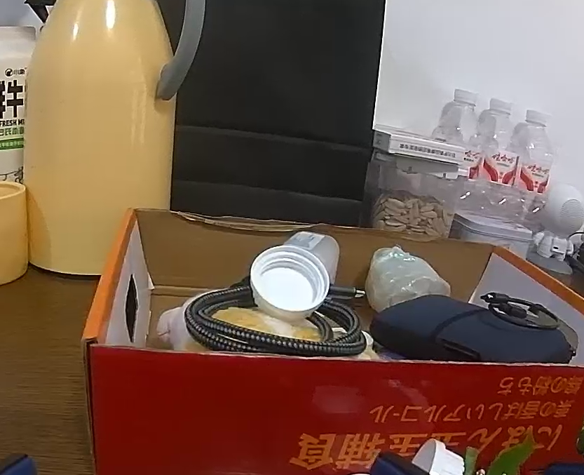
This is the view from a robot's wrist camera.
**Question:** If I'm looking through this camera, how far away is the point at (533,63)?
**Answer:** 72.3 centimetres.

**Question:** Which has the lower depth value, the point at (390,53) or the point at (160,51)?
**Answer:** The point at (160,51).

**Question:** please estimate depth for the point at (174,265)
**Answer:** 40.8 centimetres.

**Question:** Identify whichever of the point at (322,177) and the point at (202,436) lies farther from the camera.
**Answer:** The point at (322,177).

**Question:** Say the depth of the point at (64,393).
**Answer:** 26.3 centimetres.

